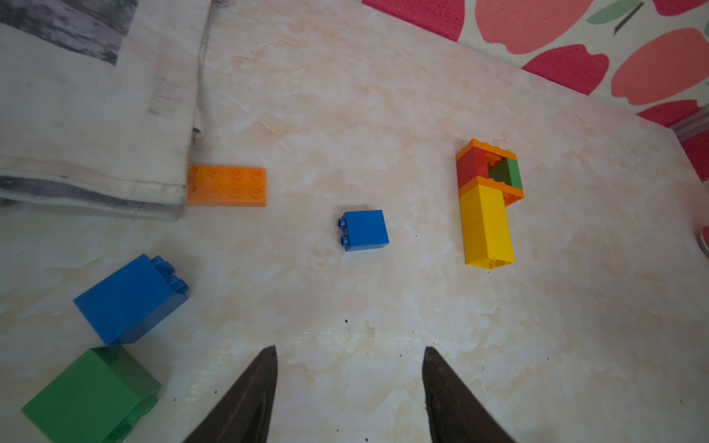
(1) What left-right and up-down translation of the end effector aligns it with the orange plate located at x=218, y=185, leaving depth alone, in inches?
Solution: left by 4.3 inches, then up by 0.7 inches
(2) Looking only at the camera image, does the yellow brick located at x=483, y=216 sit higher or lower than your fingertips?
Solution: higher
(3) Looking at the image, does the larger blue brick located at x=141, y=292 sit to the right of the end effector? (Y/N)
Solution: N
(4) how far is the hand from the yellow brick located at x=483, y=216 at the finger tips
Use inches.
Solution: about 8.6 inches
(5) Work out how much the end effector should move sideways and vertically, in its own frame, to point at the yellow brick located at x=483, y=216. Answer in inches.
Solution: right by 5.5 inches, then down by 1.1 inches
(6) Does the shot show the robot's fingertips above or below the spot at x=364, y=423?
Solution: above
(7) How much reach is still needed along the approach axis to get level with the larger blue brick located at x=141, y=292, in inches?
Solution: about 2.1 inches
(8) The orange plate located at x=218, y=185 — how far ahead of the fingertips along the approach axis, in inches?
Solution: about 5.2 inches
